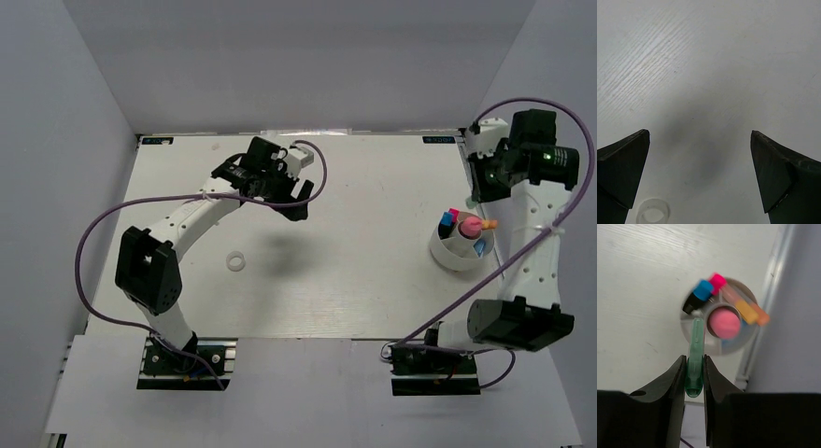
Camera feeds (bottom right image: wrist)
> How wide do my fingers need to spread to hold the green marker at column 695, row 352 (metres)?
0.011 metres
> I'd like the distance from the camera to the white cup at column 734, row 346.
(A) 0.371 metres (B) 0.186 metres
(A)
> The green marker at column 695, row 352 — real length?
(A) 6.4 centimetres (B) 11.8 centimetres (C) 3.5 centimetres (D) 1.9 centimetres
(A)
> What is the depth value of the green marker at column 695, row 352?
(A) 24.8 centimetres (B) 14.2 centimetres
(B)
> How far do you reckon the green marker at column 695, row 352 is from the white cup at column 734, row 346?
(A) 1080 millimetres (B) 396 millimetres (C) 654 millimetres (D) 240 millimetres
(D)
